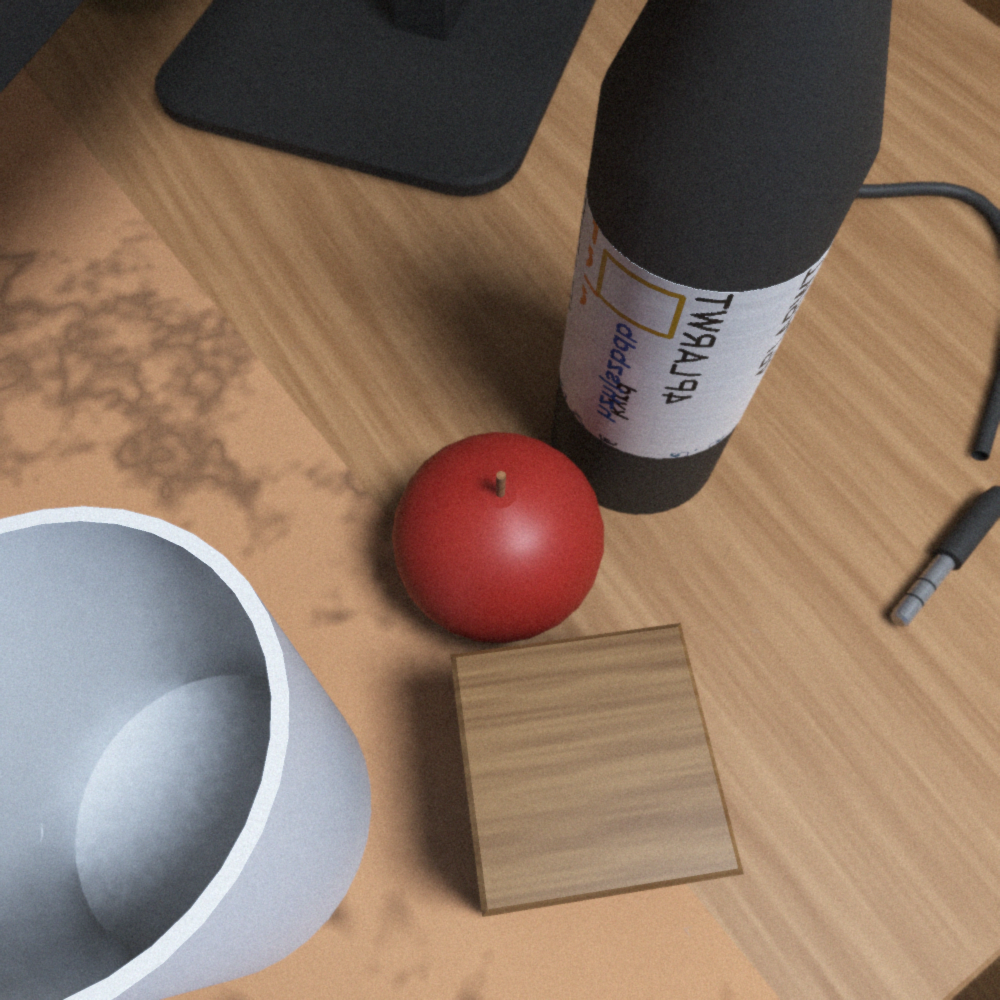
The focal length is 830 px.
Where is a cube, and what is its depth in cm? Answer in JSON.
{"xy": [589, 770], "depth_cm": 19.1}
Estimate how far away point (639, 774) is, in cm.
19.1
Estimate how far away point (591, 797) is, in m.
0.188
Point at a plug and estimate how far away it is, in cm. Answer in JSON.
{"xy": [950, 553], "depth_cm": 27.3}
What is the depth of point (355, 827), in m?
0.214
